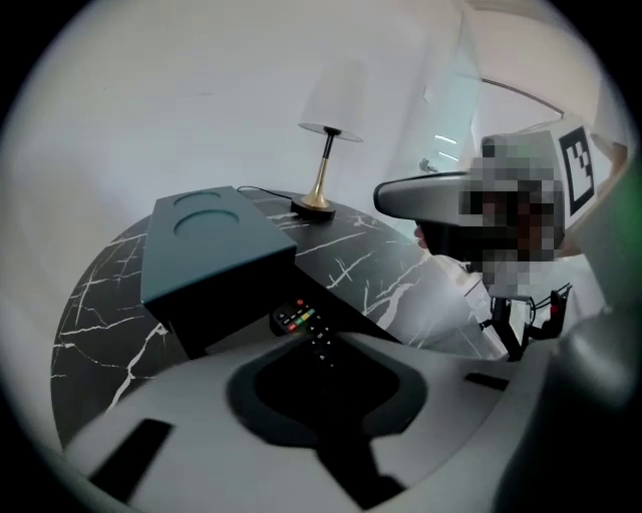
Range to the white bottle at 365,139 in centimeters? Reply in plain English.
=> I don't see the white bottle anywhere in the frame.
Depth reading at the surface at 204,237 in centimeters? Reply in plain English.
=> The surface at 204,237 sits about 13.5 cm away.
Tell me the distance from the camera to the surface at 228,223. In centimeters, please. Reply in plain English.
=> 16.5 cm, roughly.
